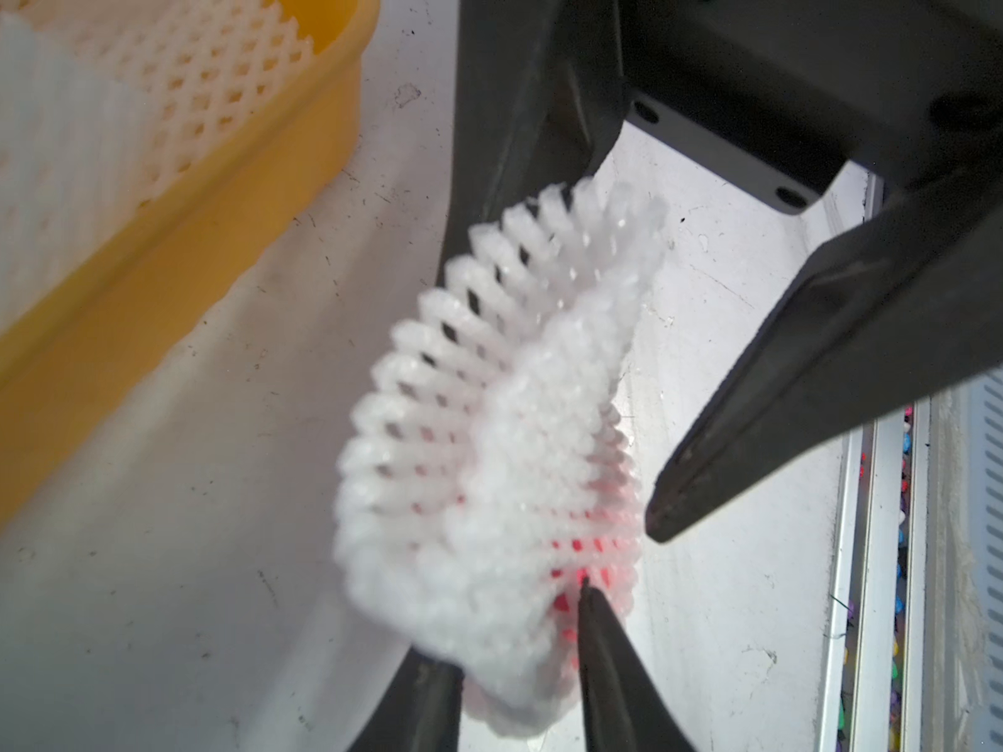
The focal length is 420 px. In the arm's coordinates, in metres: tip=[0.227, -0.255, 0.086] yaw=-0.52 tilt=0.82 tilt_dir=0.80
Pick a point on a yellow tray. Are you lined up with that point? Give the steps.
Yellow tray: at (23, 404)
Spot straight below the gripper: (528, 612)
Offset right in the image ≈ -0.115 m
Offset up in the image ≈ 0.041 m
Image right, in the arm's axes = (cos(yaw), sin(yaw)) = (cos(-0.52), sin(-0.52)) = (0.868, -0.497)
Image up, in the arm's axes = (-sin(yaw), cos(yaw)) = (0.497, 0.868)
Move = offset right * image right + offset up * image up = -0.115 * (0.868, -0.497) + 0.041 * (0.497, 0.868) = (-0.079, 0.093) m
New position = tip + move = (0.227, -0.255) + (-0.079, 0.093) = (0.148, -0.162) m
Length of the move = sqrt((-0.079)^2 + 0.093^2) = 0.122 m
Lined up (within 0.02 m)? 0.122 >= 0.02, so no
